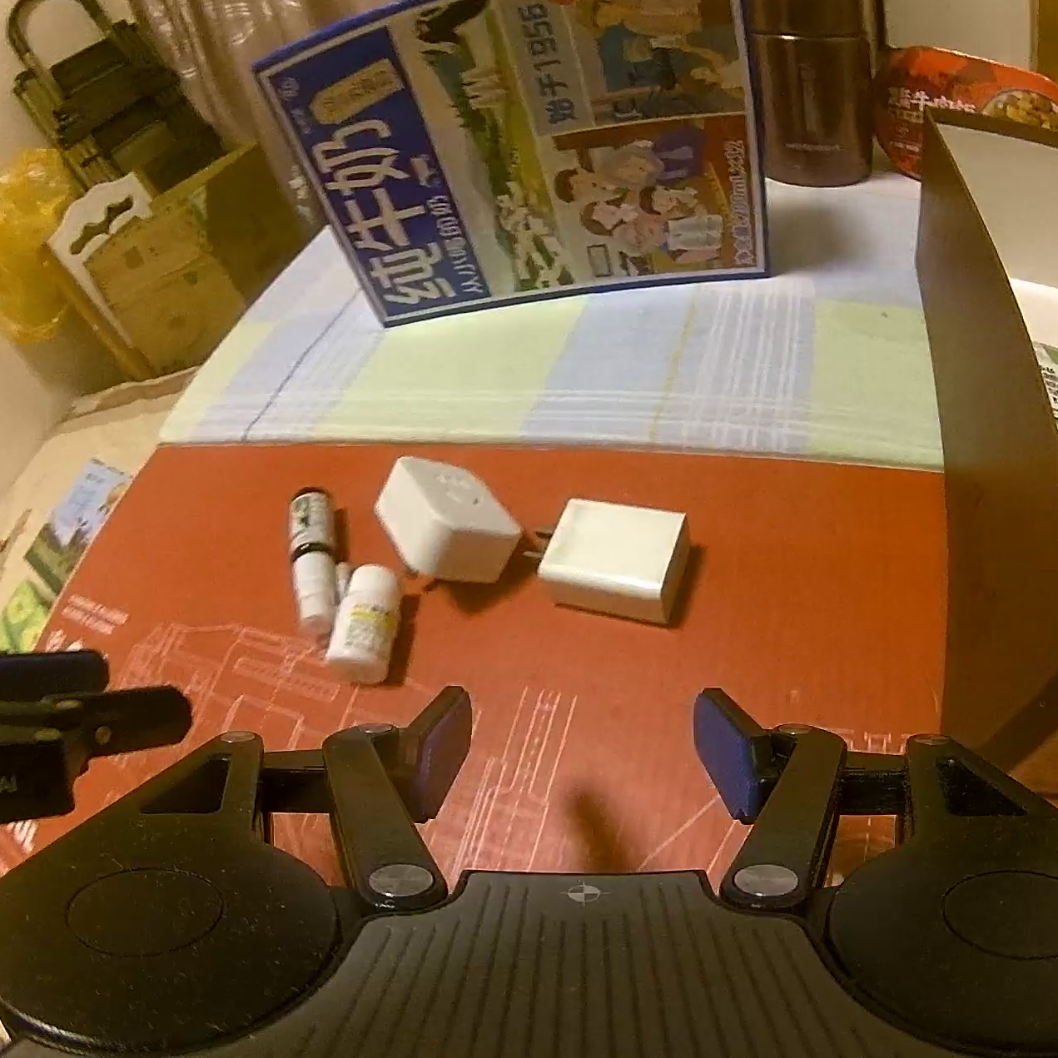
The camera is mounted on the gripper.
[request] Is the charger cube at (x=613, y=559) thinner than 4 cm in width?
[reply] no
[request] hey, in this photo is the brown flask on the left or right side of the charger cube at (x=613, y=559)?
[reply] right
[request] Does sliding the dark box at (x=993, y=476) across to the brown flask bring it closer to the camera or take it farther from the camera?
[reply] farther
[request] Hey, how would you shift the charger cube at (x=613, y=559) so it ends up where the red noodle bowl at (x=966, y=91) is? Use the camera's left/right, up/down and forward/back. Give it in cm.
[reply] right by 30.2, up by 37.9, forward by 9.0
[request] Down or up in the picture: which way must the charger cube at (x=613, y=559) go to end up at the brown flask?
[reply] up
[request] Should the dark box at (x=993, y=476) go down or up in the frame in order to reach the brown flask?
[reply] up
